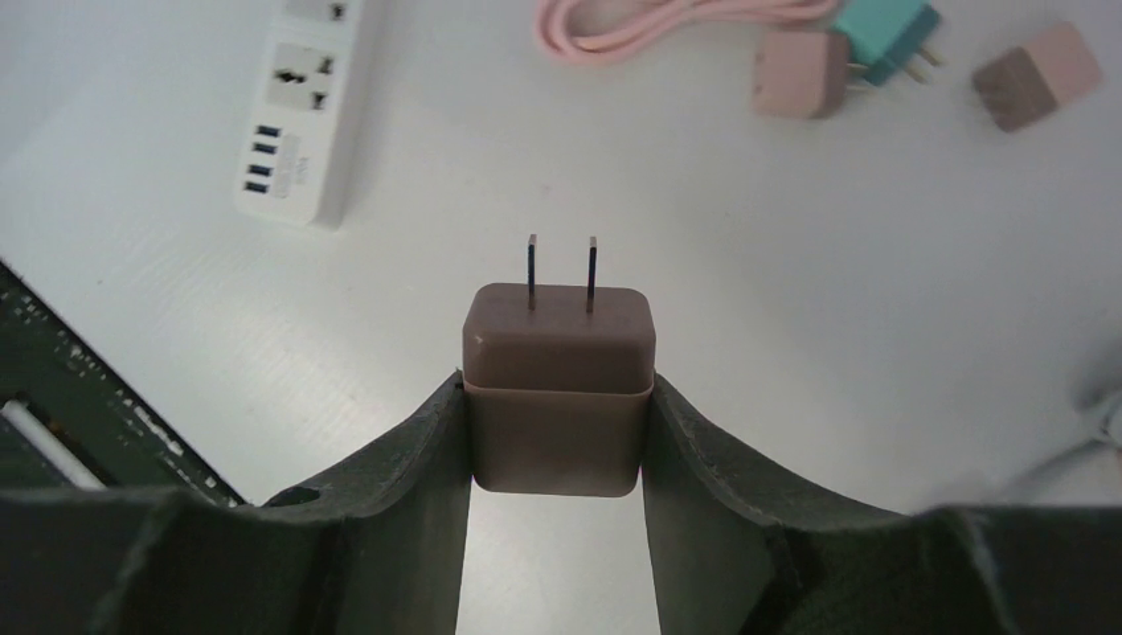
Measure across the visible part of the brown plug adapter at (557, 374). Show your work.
True span ≈ 4.8 cm
Edges: (552, 494), (561, 287)
Span in pixels = √((561 - 552)² + (494 - 287)²) = 207 px
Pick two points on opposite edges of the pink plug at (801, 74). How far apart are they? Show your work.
True span ≈ 4.9 cm
Edges: (755, 73), (848, 76)
Span in pixels = √((848 - 755)² + (76 - 73)²) = 93 px
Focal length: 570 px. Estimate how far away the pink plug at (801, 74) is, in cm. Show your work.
Distance = focal length × true span / span in pixels = 570 × 4.9 / 93 = 30.0 cm
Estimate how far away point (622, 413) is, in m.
0.122
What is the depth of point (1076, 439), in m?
0.331
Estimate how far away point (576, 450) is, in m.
0.126
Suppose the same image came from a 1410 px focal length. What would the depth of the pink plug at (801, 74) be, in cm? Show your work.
Distance = focal length × true span / span in pixels = 1410 × 4.9 / 93 = 74.3 cm
